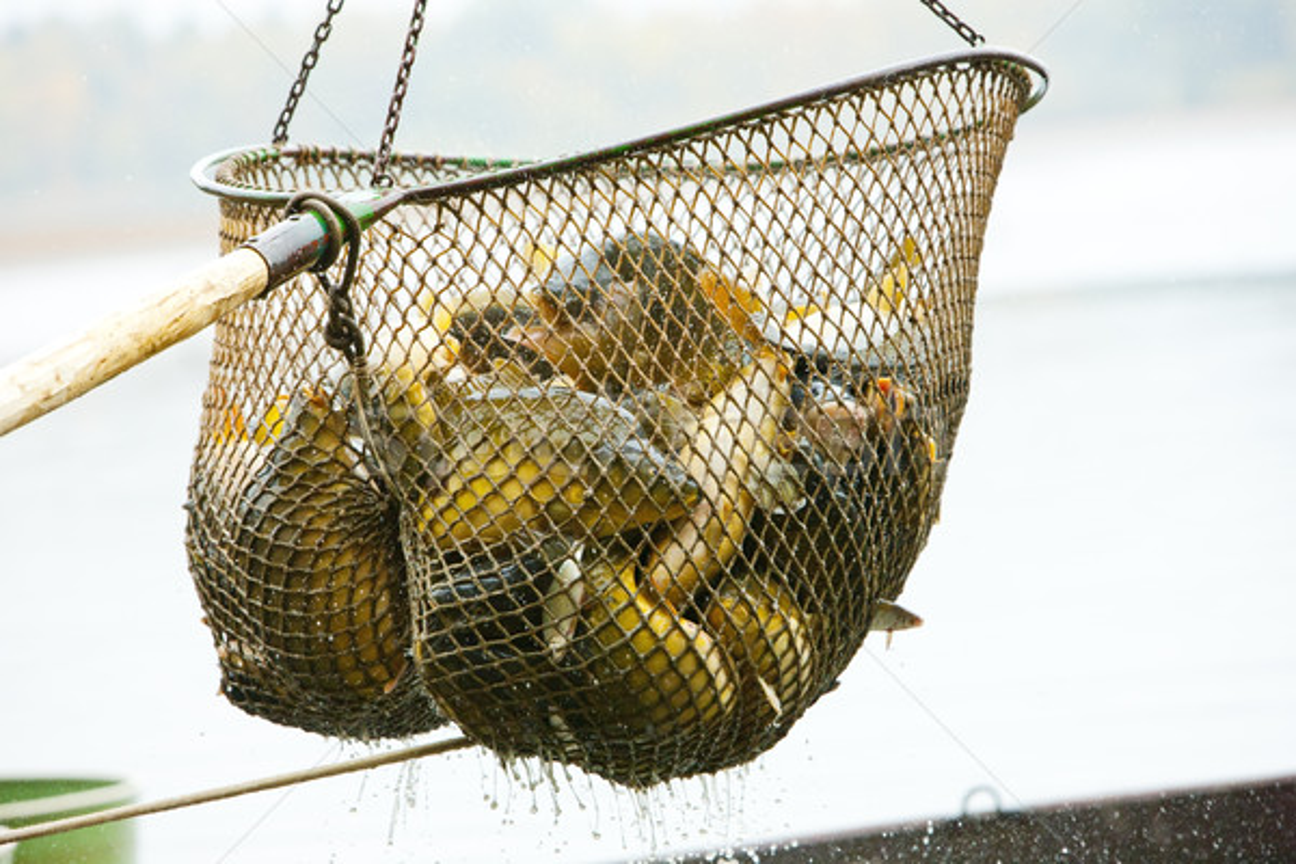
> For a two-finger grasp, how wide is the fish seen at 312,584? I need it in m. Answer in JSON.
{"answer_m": 0.19}
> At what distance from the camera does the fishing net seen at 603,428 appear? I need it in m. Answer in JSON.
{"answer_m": 1.92}
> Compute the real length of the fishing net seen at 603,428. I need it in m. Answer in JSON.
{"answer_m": 0.89}
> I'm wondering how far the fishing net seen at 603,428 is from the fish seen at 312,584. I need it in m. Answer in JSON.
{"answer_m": 0.33}
